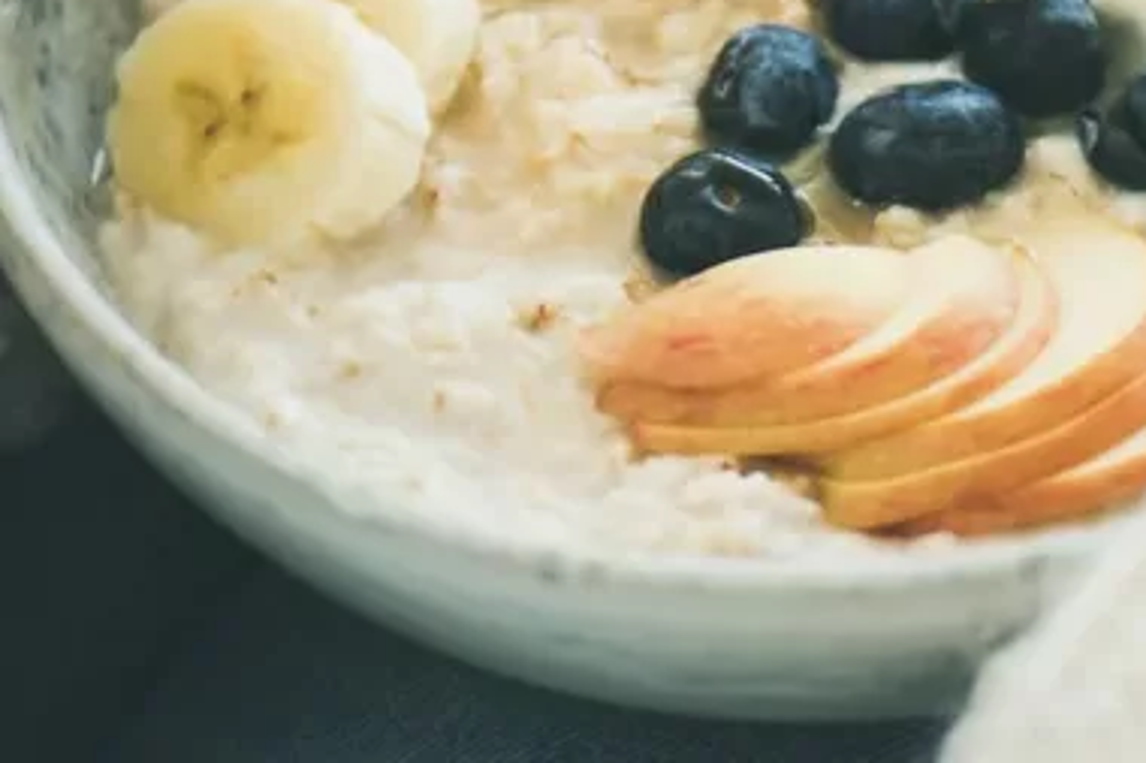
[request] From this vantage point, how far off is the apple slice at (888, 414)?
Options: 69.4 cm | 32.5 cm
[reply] 32.5 cm
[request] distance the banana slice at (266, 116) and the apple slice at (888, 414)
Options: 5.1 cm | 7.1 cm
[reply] 7.1 cm
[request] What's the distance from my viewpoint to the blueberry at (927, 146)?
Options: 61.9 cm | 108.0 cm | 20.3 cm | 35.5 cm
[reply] 35.5 cm
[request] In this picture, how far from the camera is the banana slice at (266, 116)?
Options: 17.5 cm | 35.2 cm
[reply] 35.2 cm
